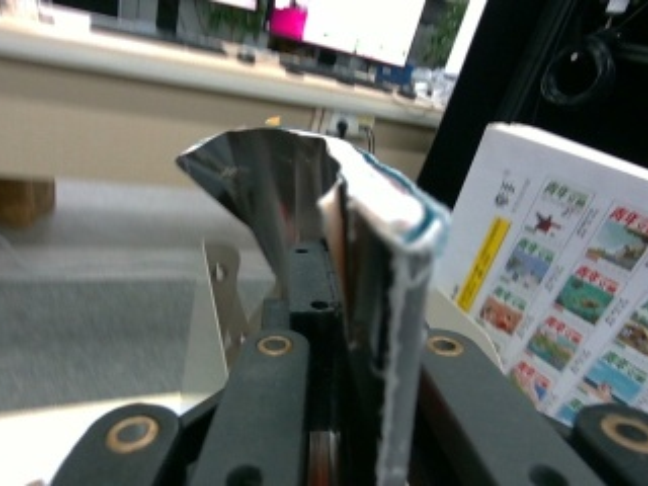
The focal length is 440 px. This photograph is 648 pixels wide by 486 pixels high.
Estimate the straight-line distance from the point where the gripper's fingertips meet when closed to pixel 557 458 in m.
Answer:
0.07

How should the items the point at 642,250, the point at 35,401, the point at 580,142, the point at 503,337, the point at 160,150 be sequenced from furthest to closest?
the point at 160,150 → the point at 580,142 → the point at 35,401 → the point at 503,337 → the point at 642,250

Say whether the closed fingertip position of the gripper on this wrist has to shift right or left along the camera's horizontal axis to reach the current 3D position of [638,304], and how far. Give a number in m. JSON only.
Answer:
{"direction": "right", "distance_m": 0.159}

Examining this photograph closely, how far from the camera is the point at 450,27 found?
3.53 meters

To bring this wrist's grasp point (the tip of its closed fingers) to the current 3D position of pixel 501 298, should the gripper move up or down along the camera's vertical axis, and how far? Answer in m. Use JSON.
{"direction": "down", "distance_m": 0.027}

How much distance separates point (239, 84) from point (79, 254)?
2.788ft

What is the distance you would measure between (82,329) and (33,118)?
61.3 centimetres

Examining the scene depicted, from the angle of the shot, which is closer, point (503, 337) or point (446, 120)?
point (503, 337)

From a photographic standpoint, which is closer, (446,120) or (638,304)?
(638,304)

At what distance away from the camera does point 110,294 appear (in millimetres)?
1408

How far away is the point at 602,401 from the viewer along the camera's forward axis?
9.99 inches

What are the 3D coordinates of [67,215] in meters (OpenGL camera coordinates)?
(-1.053, 0.112, -1.739)

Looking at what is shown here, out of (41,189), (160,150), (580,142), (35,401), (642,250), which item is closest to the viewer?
(642,250)

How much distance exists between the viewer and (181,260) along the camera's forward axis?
1698 mm

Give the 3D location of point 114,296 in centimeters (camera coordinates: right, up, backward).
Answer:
(-69.1, -17.7, -140.6)

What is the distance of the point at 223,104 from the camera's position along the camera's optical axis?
4.479ft

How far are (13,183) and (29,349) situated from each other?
0.68 m

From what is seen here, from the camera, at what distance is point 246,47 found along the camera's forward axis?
165.5cm

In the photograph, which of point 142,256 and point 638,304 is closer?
point 638,304

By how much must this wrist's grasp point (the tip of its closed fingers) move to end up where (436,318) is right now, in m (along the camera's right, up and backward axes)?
(0.072, -0.043, -0.185)

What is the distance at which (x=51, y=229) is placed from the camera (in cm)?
162.4

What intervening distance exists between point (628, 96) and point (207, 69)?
114.2cm

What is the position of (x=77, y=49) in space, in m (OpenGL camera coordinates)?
(-0.650, 0.511, -1.116)

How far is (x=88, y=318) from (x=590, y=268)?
4.482 ft

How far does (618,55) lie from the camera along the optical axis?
3.840 feet

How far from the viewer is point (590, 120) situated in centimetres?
123.4

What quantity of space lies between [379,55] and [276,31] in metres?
0.45
